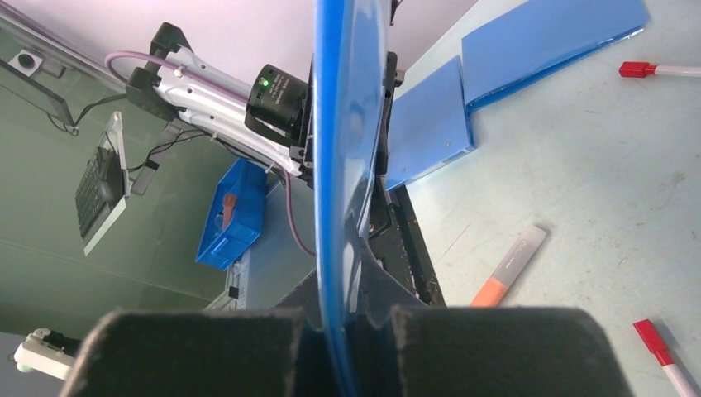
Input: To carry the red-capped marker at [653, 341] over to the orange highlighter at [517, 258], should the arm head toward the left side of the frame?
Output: yes
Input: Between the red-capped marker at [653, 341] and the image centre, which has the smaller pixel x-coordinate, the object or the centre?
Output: the centre
